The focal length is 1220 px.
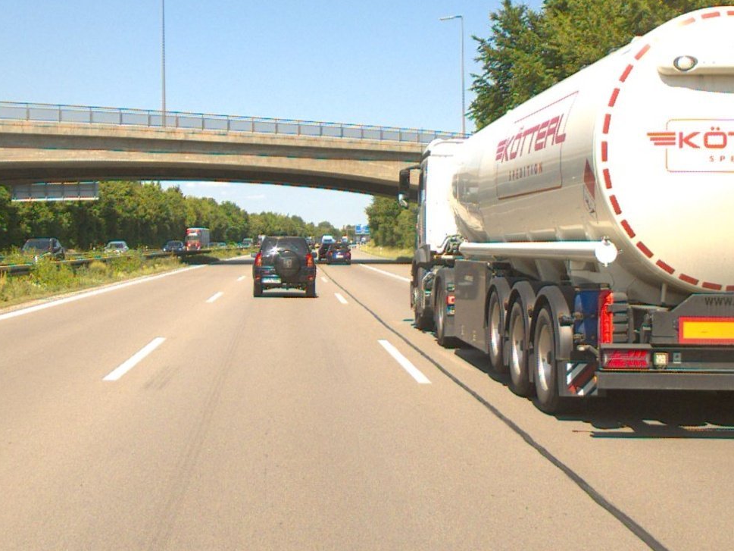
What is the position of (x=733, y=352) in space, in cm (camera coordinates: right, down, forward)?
(262, 52, 893)

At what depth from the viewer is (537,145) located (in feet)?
40.6

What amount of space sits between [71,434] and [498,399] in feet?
15.1

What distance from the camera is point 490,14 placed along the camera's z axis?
69.4m

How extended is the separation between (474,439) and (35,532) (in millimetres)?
4249

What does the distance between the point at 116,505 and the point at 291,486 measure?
1.23m

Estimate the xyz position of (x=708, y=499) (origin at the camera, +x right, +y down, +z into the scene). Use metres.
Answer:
(2.11, 1.31, 7.70)

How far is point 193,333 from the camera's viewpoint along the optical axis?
2038cm

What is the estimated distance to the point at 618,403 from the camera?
32.1 ft

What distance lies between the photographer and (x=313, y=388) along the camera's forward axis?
13085mm

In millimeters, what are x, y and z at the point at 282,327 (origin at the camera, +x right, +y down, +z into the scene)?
(-1554, 911, 22347)

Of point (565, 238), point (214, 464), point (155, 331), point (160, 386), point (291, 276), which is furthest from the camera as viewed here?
point (291, 276)

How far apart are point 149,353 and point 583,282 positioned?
7036 mm

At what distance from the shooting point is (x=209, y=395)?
1215 centimetres

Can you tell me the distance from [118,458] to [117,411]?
252 cm

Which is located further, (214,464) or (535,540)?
(214,464)

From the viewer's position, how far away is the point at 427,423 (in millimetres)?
10703

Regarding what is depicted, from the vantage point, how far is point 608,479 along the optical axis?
8234mm

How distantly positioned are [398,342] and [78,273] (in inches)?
1112

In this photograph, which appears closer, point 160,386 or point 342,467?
point 342,467

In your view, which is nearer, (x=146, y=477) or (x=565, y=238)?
(x=146, y=477)

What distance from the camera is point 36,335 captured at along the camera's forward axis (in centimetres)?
1954

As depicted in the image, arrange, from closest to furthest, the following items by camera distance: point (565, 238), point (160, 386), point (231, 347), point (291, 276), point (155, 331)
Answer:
point (565, 238) → point (160, 386) → point (231, 347) → point (155, 331) → point (291, 276)
